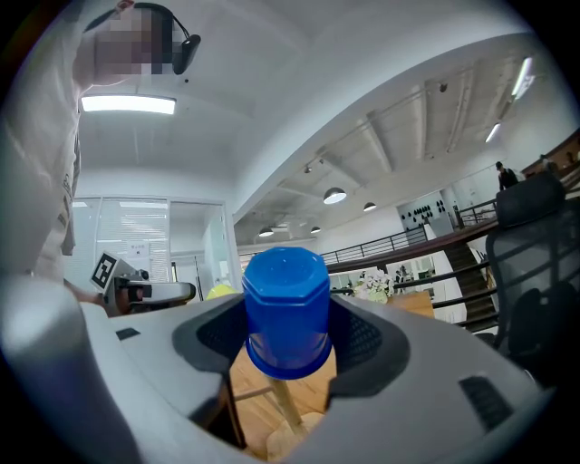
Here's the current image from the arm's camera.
Along the viewing direction, how far away is the spot at pixel (383, 247), in cm? Roughly is fine.
about 540 cm
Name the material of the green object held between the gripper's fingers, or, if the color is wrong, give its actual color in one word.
Blue
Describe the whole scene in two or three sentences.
A gripper with dark pads holds a blue, cup-like object in the middle of a wide-angle view. Behind it is a bright, white-walled interior with ceiling lights, dark railings and a glass partition on the left. A black mesh-backed chair stands on the right, and part of a person in white clothing is visible on the left.
Tell me the distance from the viewpoint to the spot at pixel (222, 119). Give it in cm. Roughly is fine.
about 182 cm
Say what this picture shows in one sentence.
A wide-angle view from a gripper shows it grasping an object inside a large, bright room with white walls and railings.
i need the depth for the spot at pixel (411, 178)
Give it in cm. Roughly is fine.
about 451 cm
Please tell me the depth of the spot at pixel (314, 161) as seen from the camera. Give it in cm. Roughly is fine.
about 310 cm
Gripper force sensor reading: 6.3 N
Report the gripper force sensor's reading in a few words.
6.3 N
